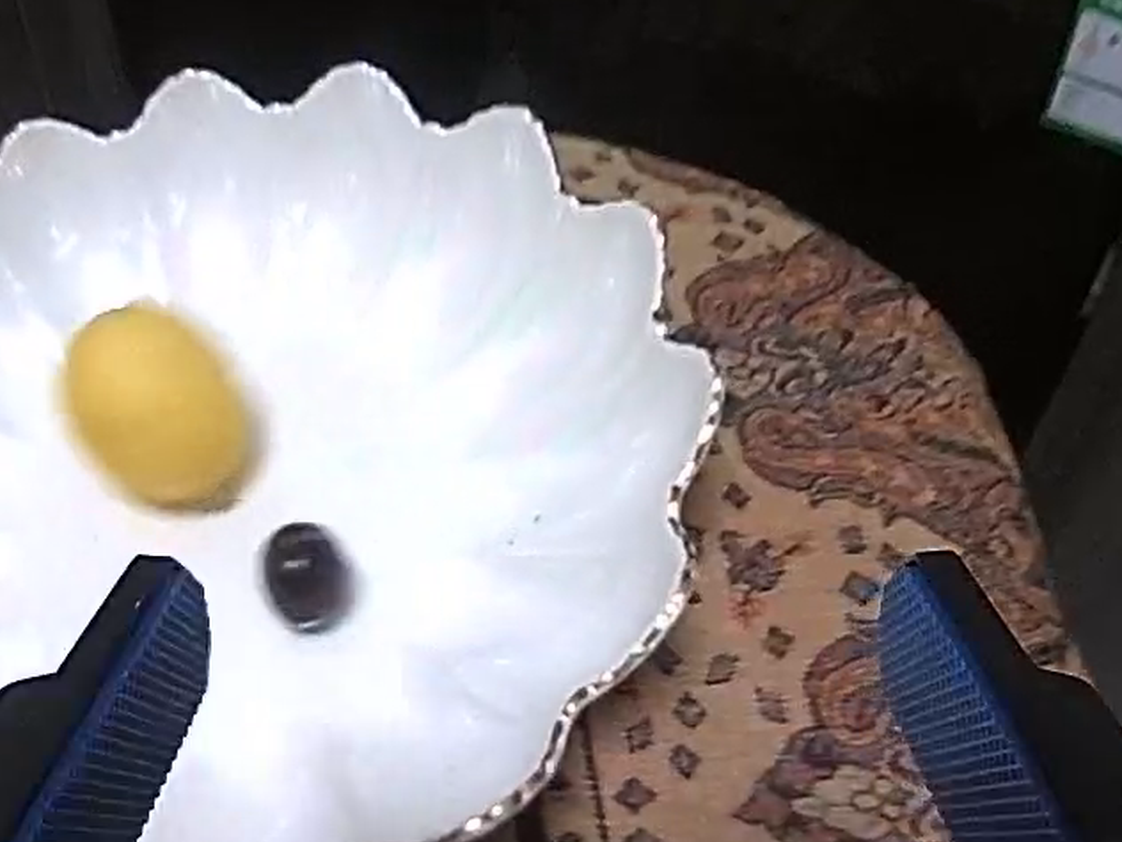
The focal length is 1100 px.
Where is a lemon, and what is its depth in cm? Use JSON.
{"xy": [155, 400], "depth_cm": 30.9}
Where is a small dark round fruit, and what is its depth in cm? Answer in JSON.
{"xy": [304, 569], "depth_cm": 29.8}
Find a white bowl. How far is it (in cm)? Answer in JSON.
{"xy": [471, 393], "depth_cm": 34.7}
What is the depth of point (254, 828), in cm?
24.6
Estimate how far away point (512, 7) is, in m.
0.507
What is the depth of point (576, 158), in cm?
45.8
